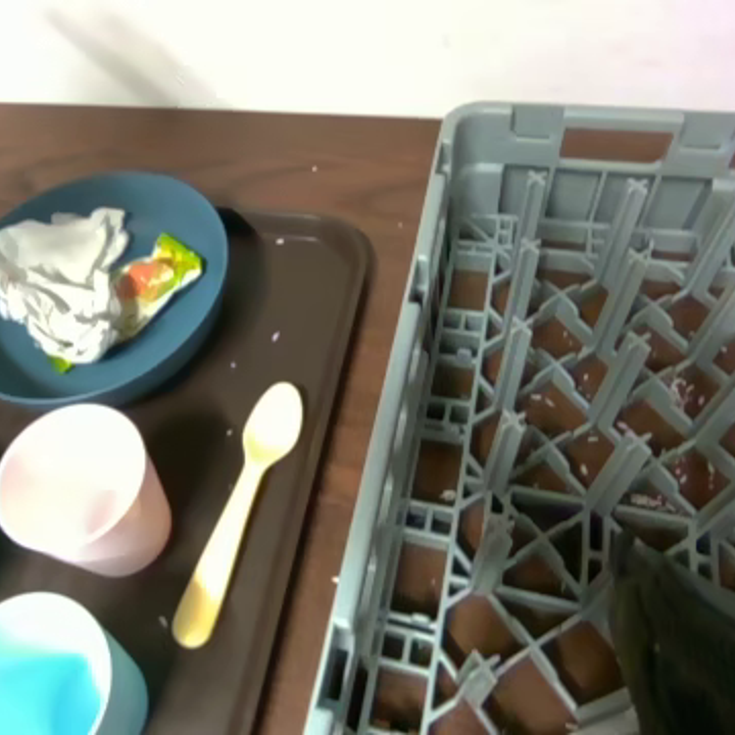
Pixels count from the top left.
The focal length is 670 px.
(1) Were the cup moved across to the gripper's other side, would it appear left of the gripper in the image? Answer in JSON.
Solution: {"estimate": "no"}
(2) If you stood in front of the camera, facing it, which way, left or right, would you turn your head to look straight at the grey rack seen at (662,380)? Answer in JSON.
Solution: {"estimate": "left"}
